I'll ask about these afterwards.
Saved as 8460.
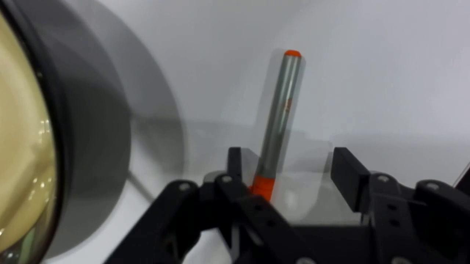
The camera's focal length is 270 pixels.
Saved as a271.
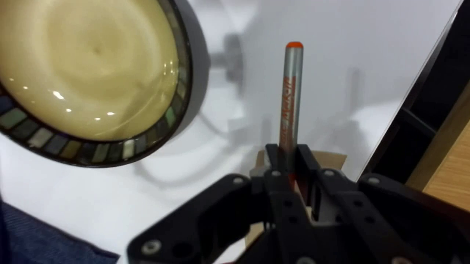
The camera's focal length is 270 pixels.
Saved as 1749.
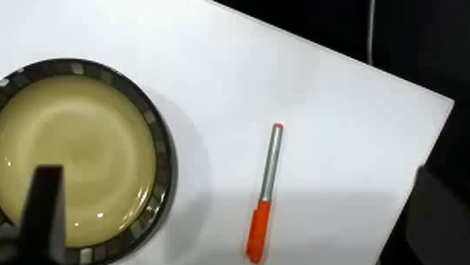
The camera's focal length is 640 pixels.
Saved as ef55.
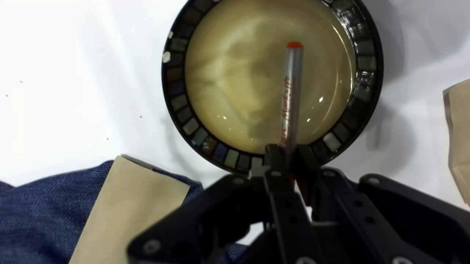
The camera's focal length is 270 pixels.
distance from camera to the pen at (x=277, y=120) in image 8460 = 16.7cm
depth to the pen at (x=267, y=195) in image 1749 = 65.4cm
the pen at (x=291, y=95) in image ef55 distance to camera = 16.1cm
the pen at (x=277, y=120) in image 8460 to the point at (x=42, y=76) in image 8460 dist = 11.9cm
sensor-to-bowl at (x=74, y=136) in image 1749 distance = 62.0cm
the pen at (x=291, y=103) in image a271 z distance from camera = 15.8cm
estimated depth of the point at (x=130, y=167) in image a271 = 32.9cm
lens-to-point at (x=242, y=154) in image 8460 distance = 17.7cm
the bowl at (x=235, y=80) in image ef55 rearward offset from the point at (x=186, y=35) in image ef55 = 4.3cm
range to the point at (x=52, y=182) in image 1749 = 14.0cm
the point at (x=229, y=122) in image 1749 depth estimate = 64.6cm
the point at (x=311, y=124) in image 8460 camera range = 17.3cm
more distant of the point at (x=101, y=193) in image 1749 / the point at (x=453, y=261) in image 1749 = The point at (x=101, y=193) in image 1749
